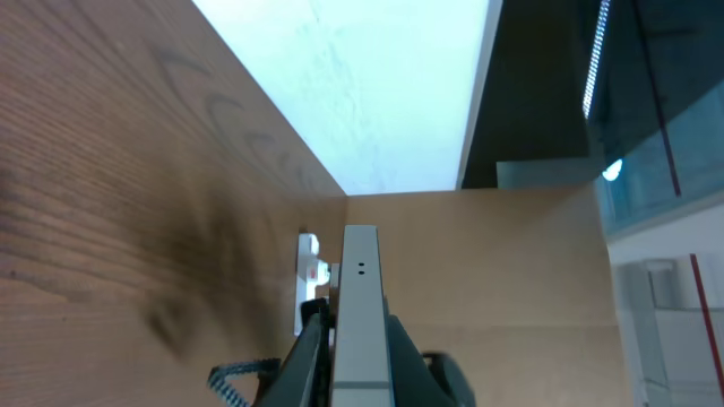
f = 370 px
> Need the closer of the surface at (171, 118) and the surface at (20, 110) to the camera.
the surface at (20, 110)
> Compute the depth of the surface at (26, 374) in camera coordinates.
approx. 24.8 cm
> Can you tell how far the surface at (494, 23) is from the camera?
approx. 49.8 cm
> How far is the surface at (637, 29) to the surface at (171, 118)?
approx. 70.8 cm
> Is it more than 30 cm from the camera to the surface at (637, 29)?
yes
